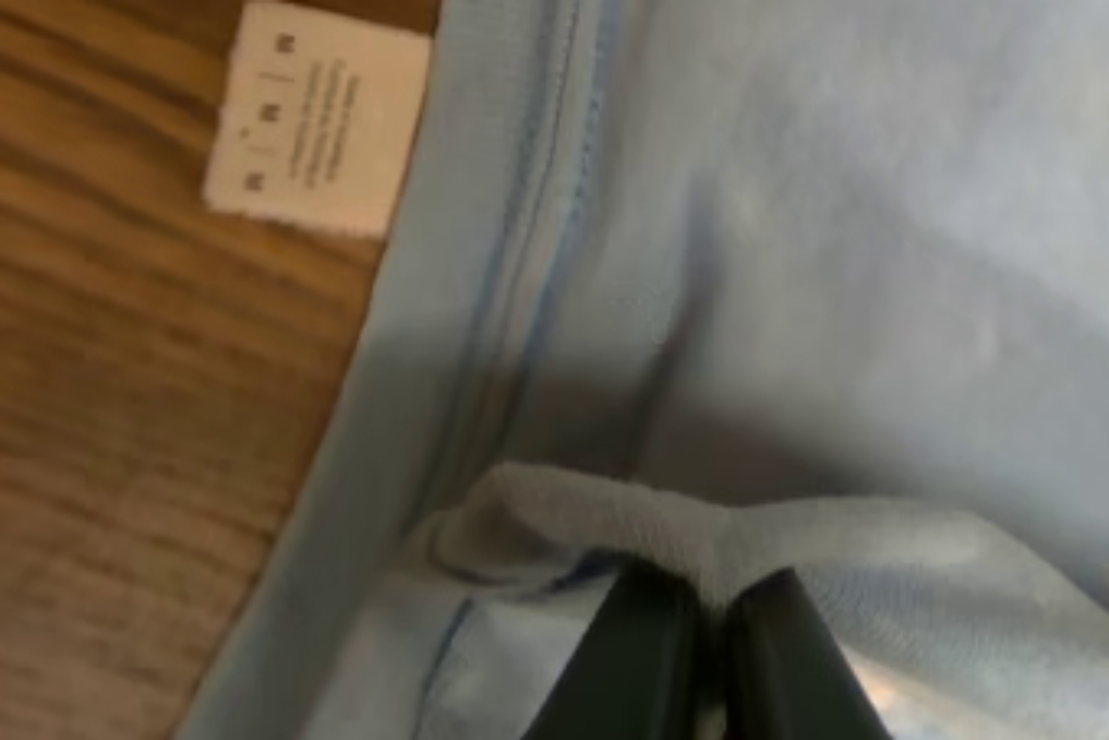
The small white label measures 0.022 m across.
Of the small white label and the cloth at (1087, 145), the one farther from the camera is the cloth.
The cloth at (1087, 145) lies at a distance from the small white label at (332, 73) of about 0.106 m.
